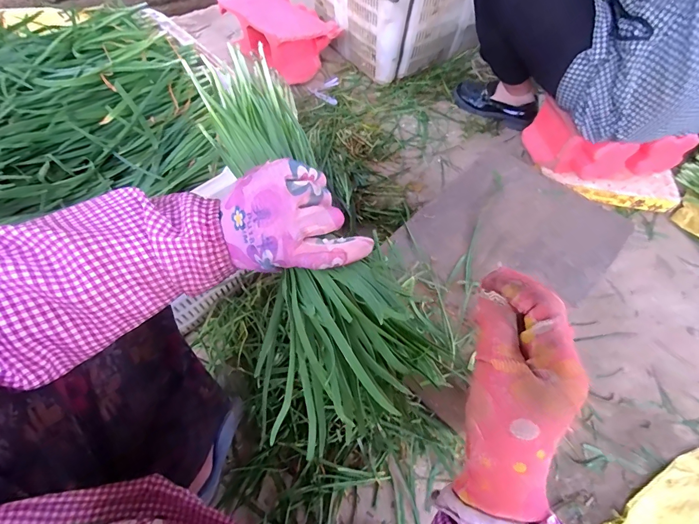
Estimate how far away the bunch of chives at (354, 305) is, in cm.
31.6
